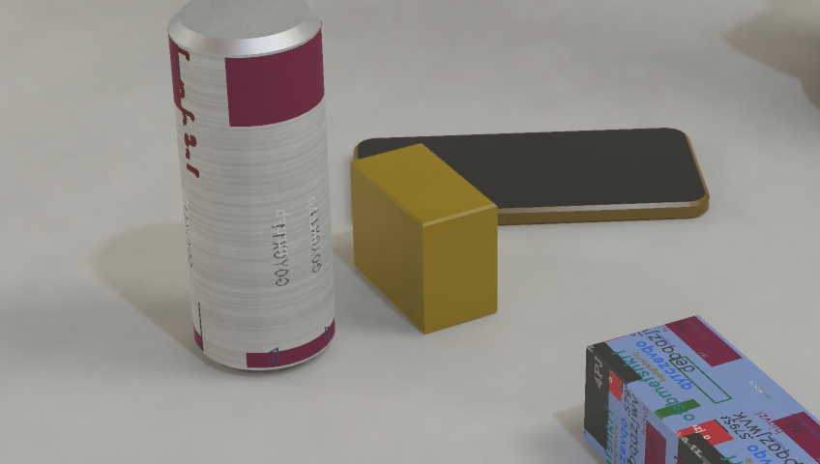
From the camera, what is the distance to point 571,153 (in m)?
0.866

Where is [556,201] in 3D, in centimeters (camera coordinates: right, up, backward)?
(6.1, 1.3, -82.9)

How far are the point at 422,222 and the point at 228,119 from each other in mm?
92

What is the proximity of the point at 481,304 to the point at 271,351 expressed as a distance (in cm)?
8.7

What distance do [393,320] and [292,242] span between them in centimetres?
7.4

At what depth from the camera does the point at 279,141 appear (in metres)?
0.688

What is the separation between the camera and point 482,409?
0.714 metres

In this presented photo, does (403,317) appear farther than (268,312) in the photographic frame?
Yes

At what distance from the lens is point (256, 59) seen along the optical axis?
0.670m

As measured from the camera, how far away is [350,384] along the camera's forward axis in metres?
0.729

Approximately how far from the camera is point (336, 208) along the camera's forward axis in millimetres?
845

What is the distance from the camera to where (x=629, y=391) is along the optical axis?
0.655m

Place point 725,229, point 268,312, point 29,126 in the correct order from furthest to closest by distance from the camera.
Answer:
point 29,126 → point 725,229 → point 268,312

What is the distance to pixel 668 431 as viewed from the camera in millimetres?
636

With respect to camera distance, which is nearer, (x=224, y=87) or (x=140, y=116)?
(x=224, y=87)

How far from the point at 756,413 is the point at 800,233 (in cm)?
19.4

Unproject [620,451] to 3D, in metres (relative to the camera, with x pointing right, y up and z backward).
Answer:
(0.070, -0.074, -0.672)
